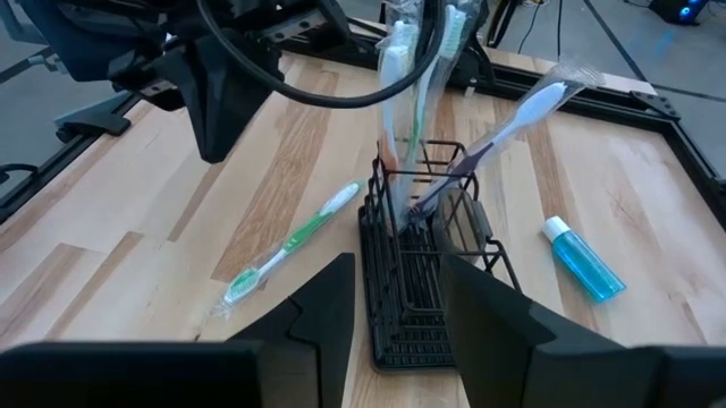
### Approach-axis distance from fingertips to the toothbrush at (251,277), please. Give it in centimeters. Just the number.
17.3

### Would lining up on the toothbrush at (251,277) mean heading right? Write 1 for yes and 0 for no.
0

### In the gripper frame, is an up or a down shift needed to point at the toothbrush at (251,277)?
down

